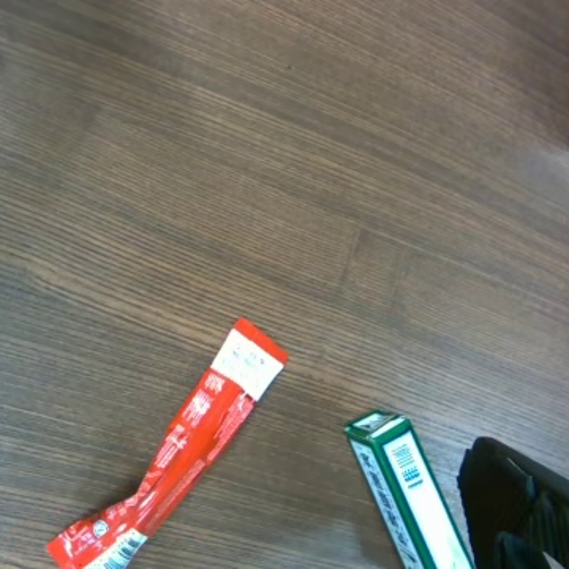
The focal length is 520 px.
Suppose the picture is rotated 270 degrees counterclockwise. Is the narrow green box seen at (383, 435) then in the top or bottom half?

bottom

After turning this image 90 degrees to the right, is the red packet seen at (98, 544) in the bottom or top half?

top

